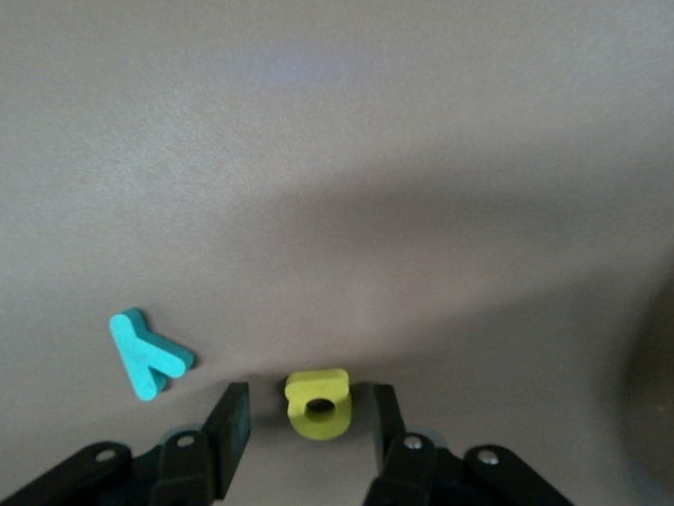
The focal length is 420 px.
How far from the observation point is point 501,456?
0.105m

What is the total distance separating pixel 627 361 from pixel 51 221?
225 millimetres

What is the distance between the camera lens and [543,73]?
14.2cm

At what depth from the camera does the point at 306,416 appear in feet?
0.508

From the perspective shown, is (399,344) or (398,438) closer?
(398,438)

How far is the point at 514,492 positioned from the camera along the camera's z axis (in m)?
0.094

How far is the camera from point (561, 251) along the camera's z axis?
15.1 centimetres

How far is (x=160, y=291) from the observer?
159mm

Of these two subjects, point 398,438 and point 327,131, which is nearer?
point 398,438

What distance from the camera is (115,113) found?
0.490 feet

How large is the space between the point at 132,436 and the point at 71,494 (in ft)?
0.263

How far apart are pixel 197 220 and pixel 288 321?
0.167 feet

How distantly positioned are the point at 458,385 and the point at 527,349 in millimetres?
30

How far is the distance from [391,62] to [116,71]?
0.097 metres

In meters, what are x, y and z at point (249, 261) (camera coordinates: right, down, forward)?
(-0.033, 0.003, 0.156)

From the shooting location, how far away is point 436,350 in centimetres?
15.9

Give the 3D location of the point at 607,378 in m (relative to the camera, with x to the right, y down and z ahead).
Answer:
(0.104, 0.049, 0.157)

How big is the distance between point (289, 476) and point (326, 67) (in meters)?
0.159

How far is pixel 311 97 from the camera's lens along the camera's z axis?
14.6 cm

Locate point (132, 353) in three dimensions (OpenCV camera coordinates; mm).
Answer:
(-75, 37, 153)
